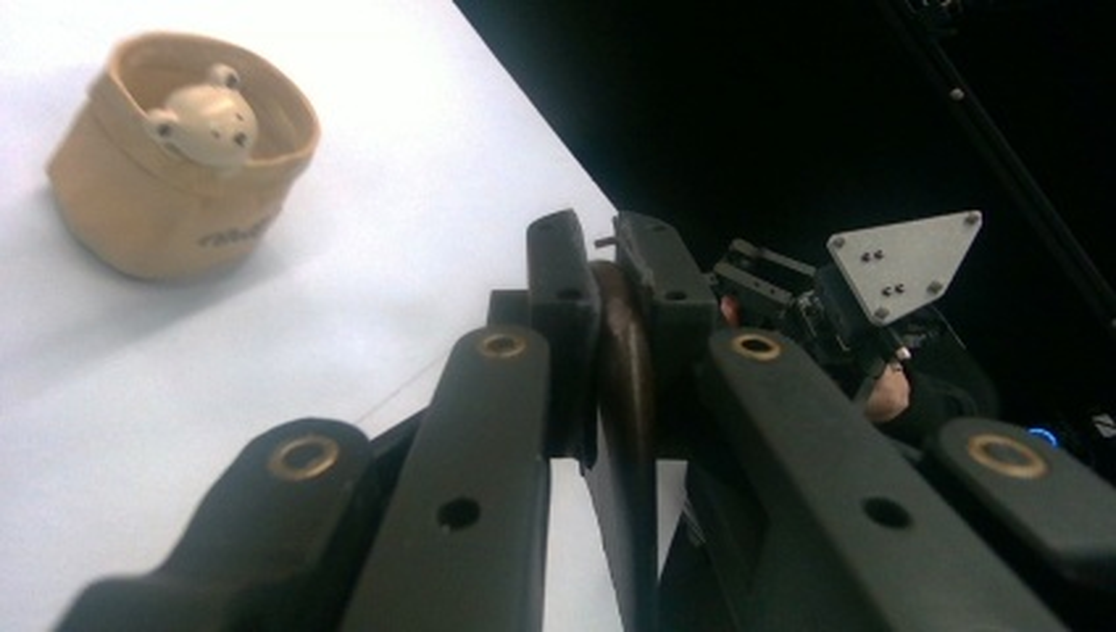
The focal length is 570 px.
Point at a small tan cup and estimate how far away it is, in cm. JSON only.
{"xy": [169, 217], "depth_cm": 22.0}
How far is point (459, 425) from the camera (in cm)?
6.6
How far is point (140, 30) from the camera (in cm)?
31.2
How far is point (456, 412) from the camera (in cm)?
6.9
